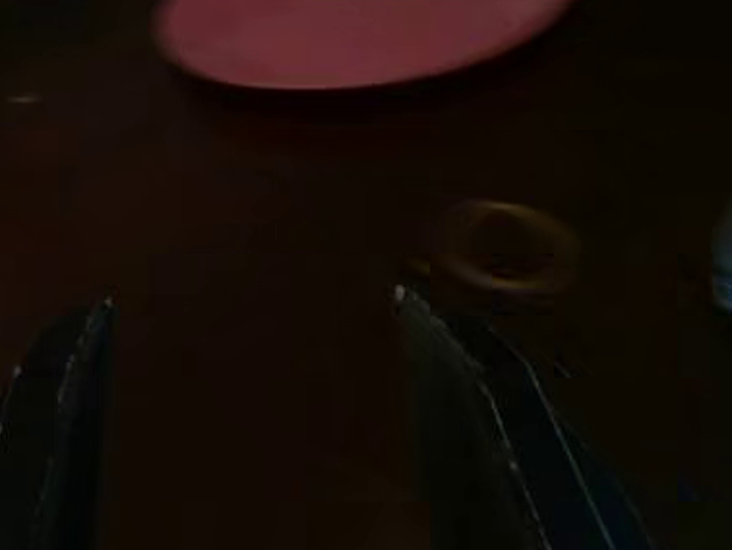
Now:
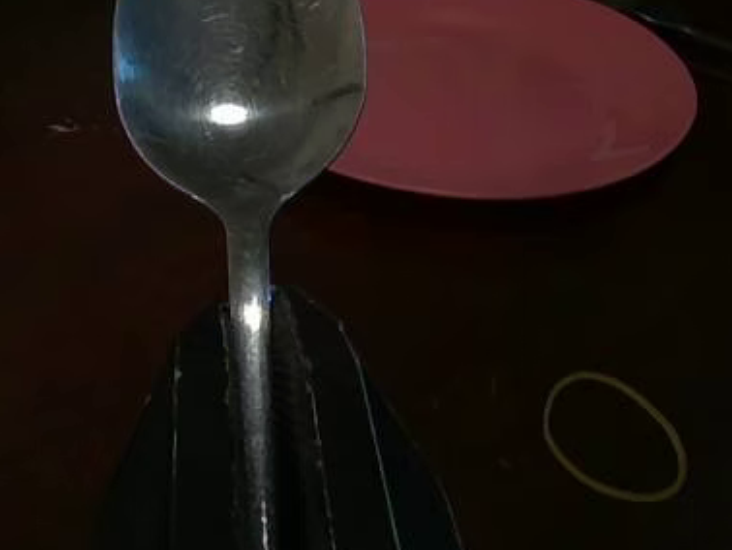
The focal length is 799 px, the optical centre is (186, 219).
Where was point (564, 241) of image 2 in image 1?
[453, 109]
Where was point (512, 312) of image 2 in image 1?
[408, 170]
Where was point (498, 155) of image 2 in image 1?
[396, 53]
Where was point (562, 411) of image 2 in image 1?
[448, 233]
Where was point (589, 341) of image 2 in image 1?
[472, 179]
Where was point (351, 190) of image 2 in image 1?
[271, 104]
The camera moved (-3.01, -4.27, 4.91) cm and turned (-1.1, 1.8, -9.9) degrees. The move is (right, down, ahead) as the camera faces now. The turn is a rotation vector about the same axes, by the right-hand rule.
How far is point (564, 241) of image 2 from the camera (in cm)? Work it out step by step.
Match in image 1: (453, 109)
Lens distortion: small
Without the rotation = (453, 109) rotated by (1.1, -1.8, 9.9) degrees = (442, 140)
Parallax in x = 442 - 564 = -122 px
Pixels from centre = 442 - 186 = 256 px
Depth = (focal length * move right - pixels from centre * move ahead) / parallax = (799 * (-3.01) - 256 * 4.91) / (-122) = (-2404.99 - 1256.96) / (-122) = -3661.95 / (-122) = 30.0 cm
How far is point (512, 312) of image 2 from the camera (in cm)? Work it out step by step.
Match in image 1: (408, 170)
Lens distortion: small
Without the rotation = (408, 170) rotated by (1.1, -1.8, 9.9) degrees = (388, 192)
Parallax in x = 388 - 512 = -124 px
Pixels from centre = 388 - 186 = 202 px
Depth = (focal length * move right - pixels from centre * move ahead) / parallax = (799 * (-3.01) - 202 * 4.91) / (-124) = (-2404.99 - 991.82) / (-124) = -3396.81 / (-124) = 27.4 cm
